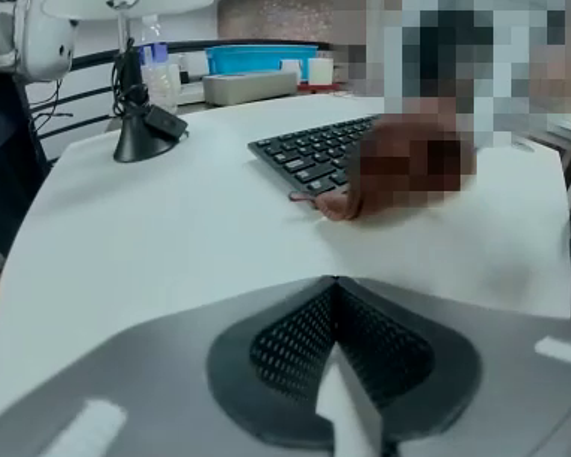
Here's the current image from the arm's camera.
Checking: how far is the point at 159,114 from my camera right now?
Estimated at 0.261 m.
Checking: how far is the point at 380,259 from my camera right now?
Estimated at 0.142 m.
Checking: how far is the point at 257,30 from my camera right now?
Estimated at 3.178 m.
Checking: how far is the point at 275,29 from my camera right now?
Estimated at 2.800 m.
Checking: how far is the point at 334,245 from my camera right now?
Estimated at 0.155 m.
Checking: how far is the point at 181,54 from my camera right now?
Estimated at 0.931 m.
